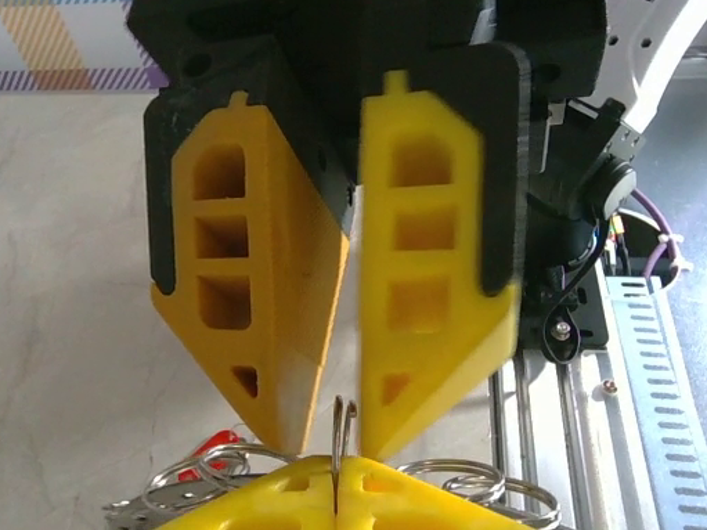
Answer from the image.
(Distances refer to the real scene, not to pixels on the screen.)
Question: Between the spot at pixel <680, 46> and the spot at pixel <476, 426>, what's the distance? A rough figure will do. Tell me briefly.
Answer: About 11 inches apart.

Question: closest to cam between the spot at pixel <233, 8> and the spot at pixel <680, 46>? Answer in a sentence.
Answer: The spot at pixel <233, 8> is the nearer one.

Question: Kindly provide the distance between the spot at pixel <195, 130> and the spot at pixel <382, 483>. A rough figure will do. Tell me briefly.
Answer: roughly 3 inches

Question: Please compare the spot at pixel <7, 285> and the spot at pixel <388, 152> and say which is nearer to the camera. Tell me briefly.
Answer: The spot at pixel <388, 152>, I think.

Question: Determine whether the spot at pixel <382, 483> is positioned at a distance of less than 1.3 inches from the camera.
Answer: Nope.

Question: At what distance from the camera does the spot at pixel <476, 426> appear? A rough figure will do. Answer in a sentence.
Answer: I'd say 15 inches.

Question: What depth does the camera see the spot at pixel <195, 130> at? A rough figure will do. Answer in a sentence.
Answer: It's about 4 inches away.

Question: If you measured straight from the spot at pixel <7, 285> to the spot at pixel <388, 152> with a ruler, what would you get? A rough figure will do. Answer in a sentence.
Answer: That's roughly 20 inches.

